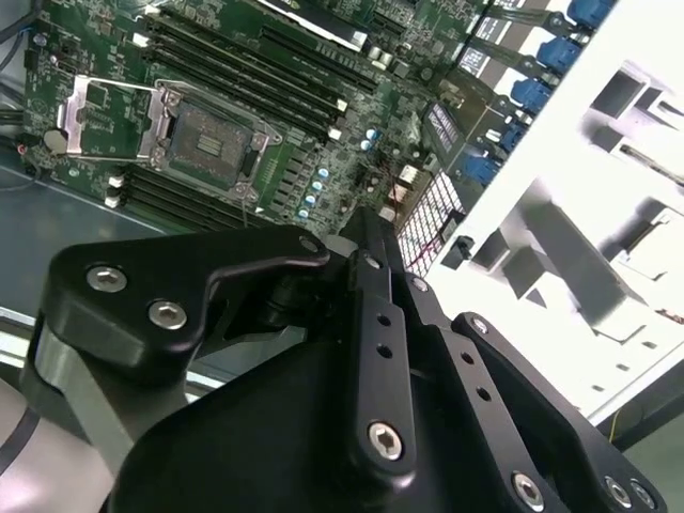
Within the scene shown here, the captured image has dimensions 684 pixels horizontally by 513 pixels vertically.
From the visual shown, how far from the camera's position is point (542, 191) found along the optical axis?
367 millimetres

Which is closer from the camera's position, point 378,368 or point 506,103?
point 378,368

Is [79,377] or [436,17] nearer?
[79,377]

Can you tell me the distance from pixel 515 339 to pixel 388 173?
0.249 m

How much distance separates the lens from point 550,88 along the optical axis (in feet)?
0.614

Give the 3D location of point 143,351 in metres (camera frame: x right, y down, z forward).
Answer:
(-0.030, 0.015, 0.065)

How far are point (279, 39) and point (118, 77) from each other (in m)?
0.128

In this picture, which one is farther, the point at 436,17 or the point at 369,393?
the point at 436,17

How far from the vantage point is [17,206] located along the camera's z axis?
0.324 meters

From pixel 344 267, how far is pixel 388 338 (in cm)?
3.8

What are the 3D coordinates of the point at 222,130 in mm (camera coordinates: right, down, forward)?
(-93, -97, 333)

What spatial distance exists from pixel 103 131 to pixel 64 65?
0.170ft

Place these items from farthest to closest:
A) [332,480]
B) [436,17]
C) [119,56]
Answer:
[119,56] → [436,17] → [332,480]

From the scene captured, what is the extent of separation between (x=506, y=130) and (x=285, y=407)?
0.639 ft

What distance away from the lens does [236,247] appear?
0.097 metres

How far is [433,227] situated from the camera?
0.267 meters

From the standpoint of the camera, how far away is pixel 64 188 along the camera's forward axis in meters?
0.365

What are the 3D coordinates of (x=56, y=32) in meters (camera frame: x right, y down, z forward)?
(-0.205, -0.160, 0.302)

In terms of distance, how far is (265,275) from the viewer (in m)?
0.098

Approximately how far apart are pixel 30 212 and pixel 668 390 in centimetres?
212.0

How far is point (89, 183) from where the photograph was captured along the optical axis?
364 millimetres

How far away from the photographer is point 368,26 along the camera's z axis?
29.1 centimetres

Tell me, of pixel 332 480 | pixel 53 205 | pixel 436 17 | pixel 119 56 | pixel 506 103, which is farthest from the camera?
pixel 53 205
